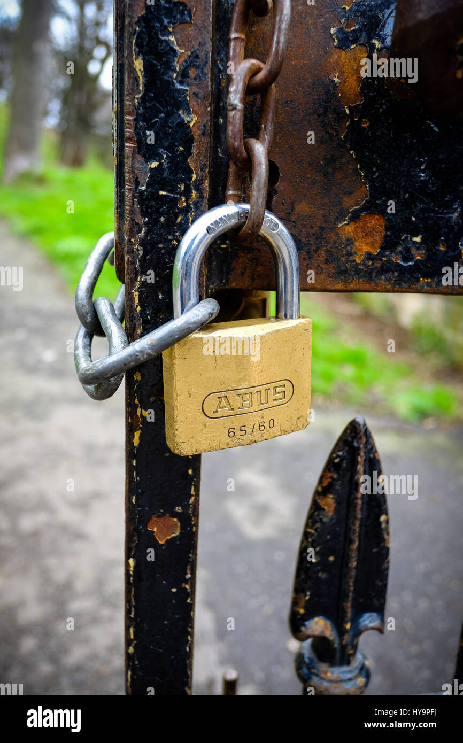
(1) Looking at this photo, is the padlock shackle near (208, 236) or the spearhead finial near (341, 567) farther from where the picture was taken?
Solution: the spearhead finial
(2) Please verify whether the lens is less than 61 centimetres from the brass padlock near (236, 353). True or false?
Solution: true
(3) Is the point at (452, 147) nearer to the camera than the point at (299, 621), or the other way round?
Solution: the point at (452, 147)
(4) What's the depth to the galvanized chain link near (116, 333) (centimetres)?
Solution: 30.8 centimetres
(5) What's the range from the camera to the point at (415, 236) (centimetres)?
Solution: 33.6 centimetres
